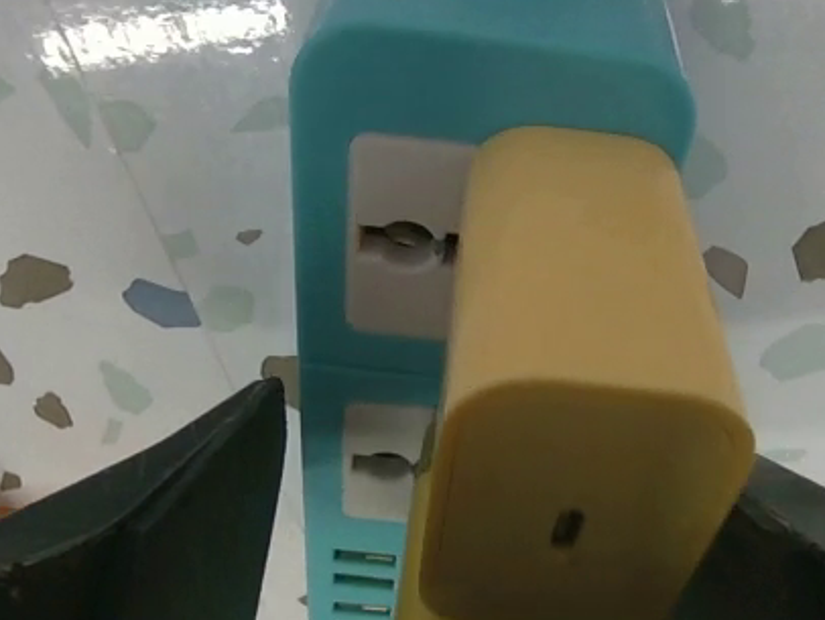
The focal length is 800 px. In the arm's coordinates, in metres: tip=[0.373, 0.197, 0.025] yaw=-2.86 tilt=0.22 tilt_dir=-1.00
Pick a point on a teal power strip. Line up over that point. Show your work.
Teal power strip: at (478, 66)
Where the gripper would land: (447, 399)
Gap right in the picture ≈ 0.005 m
Gap up in the picture ≈ 0.071 m
Picture right, in the arm's axes = (cos(yaw), sin(yaw)) = (cos(-2.86), sin(-2.86)) = (-0.961, -0.278)
Picture up, in the arm's axes = (-sin(yaw), cos(yaw)) = (0.278, -0.961)
Move = gap right × picture right + gap up × picture up = 0.005 × (-0.961, -0.278) + 0.071 × (0.278, -0.961) = (0.015, -0.070) m
Target = tip + move = (0.373, 0.197) + (0.015, -0.070) = (0.388, 0.127) m
Length of the move = √(0.015² + (-0.070)²) = 0.072 m
Lined up before the move (within 0.02 m)? 0.072 ≥ 0.02, so no
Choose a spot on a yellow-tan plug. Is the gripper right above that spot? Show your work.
Yellow-tan plug: at (580, 415)
Where the gripper would land: (447, 399)
Gap right in the picture ≈ 0.015 m
Gap up in the picture ≈ 0.057 m
Picture right, in the arm's axes = (cos(yaw), sin(yaw)) = (cos(-2.86), sin(-2.86)) = (-0.961, -0.278)
Picture up, in the arm's axes = (-sin(yaw), cos(yaw)) = (0.278, -0.961)
Move = gap right × picture right + gap up × picture up = 0.015 × (-0.961, -0.278) + 0.057 × (0.278, -0.961) = (0.001, -0.059) m
Target = tip + move = (0.373, 0.197) + (0.001, -0.059) = (0.374, 0.138) m
Length of the move = √(0.001² + (-0.059)²) = 0.059 m
Lined up (within 0.02 m)? 0.059 ≥ 0.02, so no
